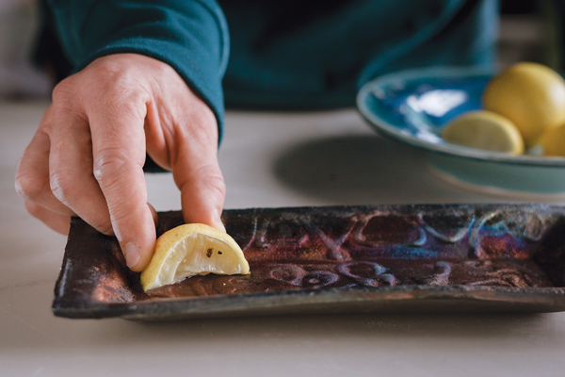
> How far away does the lemon wedge seen at [192, 255] sit from the point where this was shot? Give it in cm. A rough figure will do.
38
